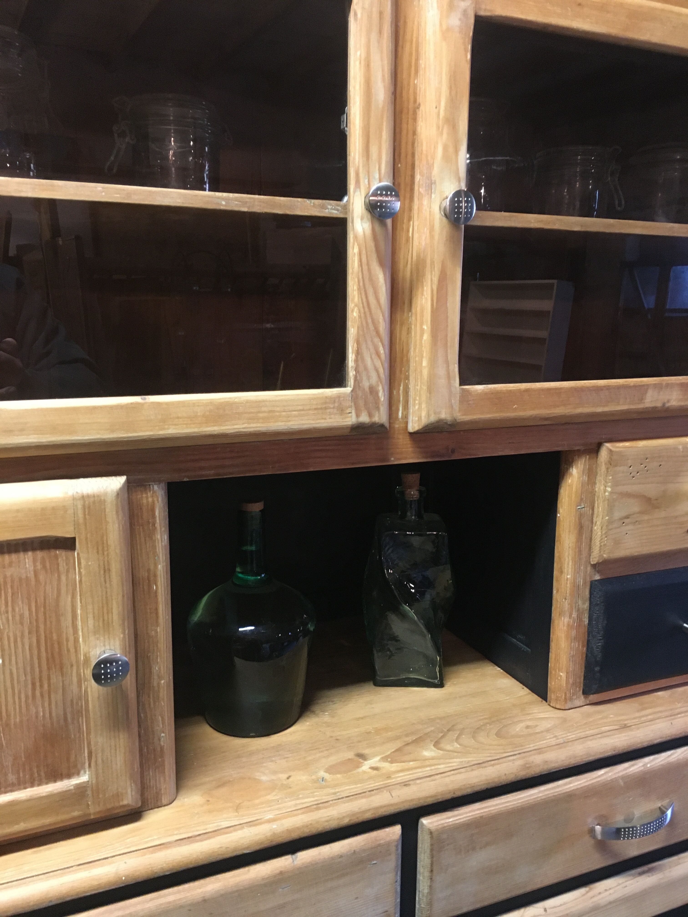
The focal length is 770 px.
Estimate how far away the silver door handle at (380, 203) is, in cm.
67.5
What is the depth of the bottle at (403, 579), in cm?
97.4
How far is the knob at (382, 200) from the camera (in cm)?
67.5
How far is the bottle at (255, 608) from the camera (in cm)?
87.1
